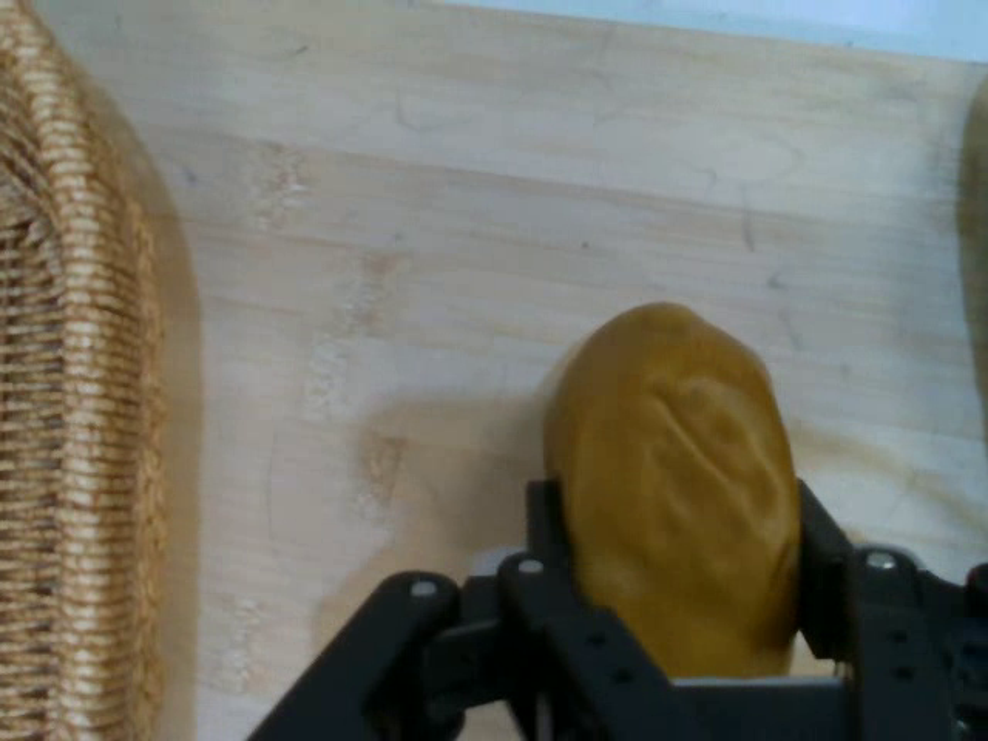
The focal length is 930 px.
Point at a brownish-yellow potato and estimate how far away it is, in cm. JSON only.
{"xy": [678, 480], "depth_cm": 15.4}
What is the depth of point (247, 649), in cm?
23.1
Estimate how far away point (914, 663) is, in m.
0.105
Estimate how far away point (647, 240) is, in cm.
23.2
